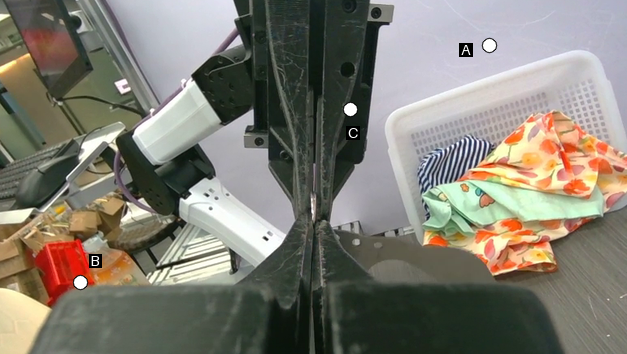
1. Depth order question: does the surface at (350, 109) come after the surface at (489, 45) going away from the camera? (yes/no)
No.
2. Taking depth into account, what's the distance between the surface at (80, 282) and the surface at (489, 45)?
3089 mm.
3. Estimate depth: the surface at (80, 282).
2658 mm.
